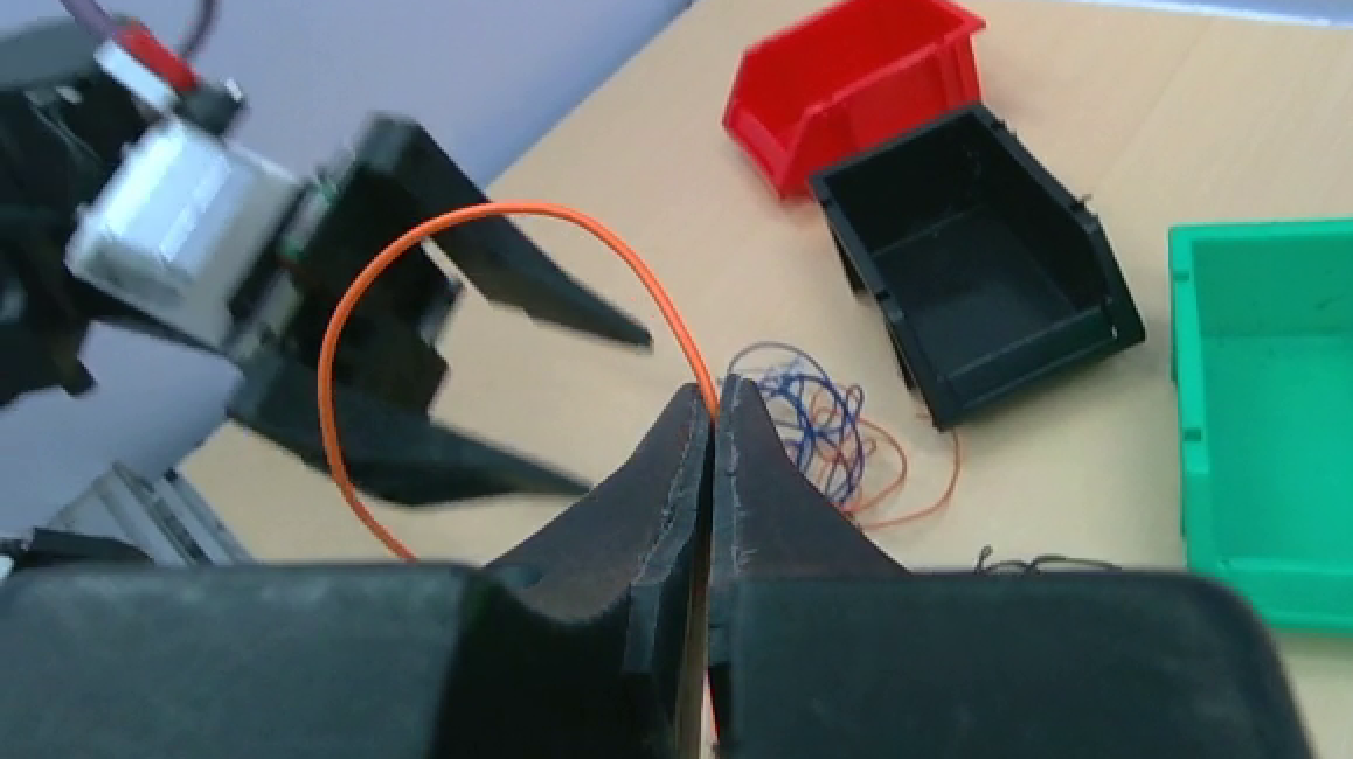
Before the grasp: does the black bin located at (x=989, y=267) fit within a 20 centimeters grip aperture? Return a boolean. true
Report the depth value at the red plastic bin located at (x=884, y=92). approx. 63.2 centimeters
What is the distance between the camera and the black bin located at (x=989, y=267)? approx. 57.8 centimeters
